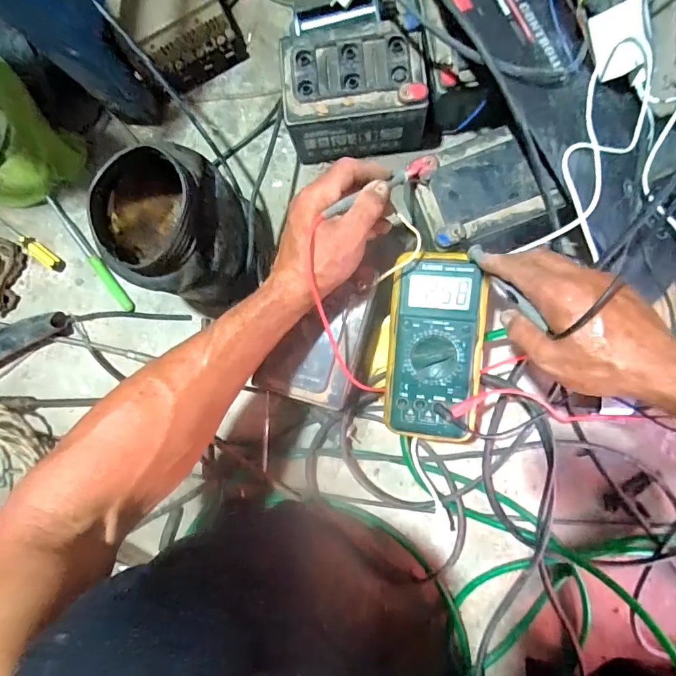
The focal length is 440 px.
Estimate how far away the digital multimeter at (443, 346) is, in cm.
44.5
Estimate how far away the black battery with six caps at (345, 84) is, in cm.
50.3
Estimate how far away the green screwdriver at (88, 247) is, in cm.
58.4
